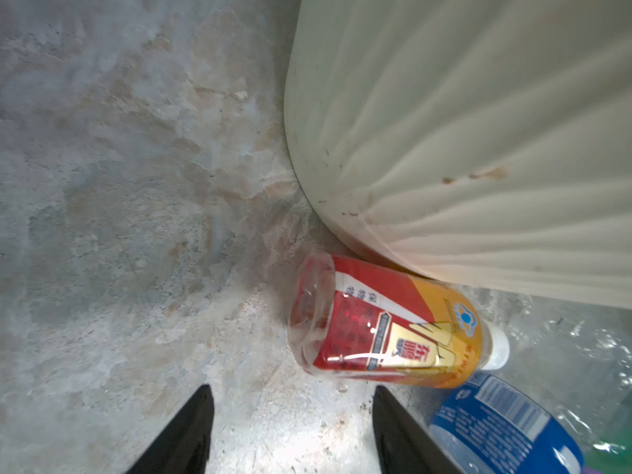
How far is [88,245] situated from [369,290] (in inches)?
6.22

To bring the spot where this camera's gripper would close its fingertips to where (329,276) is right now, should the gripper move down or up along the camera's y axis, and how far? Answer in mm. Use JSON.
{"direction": "up", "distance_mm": 35}

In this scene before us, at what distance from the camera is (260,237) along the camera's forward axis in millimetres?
175

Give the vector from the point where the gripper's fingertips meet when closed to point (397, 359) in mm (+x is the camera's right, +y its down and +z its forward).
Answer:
(48, 2, 39)

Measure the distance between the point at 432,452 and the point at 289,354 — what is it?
0.118 meters

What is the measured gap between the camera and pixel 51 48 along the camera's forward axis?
147mm

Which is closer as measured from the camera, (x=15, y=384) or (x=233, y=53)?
(x=15, y=384)

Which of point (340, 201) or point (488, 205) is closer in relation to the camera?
point (488, 205)

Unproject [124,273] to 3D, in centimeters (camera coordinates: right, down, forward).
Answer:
(-11.4, 2.0, 14.7)

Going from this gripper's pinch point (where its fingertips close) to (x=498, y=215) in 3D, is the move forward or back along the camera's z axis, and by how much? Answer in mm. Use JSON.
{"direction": "back", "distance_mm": 17}

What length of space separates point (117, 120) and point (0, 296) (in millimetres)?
111

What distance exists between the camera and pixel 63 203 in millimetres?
141

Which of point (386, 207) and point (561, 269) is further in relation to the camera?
point (386, 207)

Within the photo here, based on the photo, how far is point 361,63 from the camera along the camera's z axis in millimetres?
84

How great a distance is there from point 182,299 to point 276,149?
0.110 meters

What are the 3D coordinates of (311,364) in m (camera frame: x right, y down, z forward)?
(-0.003, 0.056, 0.124)

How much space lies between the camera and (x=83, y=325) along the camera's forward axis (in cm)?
13.8

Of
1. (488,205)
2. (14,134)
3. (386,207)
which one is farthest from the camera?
(14,134)

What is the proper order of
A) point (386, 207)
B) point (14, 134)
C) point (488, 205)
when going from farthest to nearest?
point (14, 134) → point (386, 207) → point (488, 205)

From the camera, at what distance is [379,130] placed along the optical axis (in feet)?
0.293

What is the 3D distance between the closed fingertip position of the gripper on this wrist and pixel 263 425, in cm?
9.4

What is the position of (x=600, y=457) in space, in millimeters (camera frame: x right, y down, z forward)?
(180, 131, 183)

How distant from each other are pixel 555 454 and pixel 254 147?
0.773 feet

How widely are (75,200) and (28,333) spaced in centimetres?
7.2

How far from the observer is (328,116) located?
0.116 m

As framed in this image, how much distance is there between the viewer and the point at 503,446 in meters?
0.150

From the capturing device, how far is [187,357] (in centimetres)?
15.3
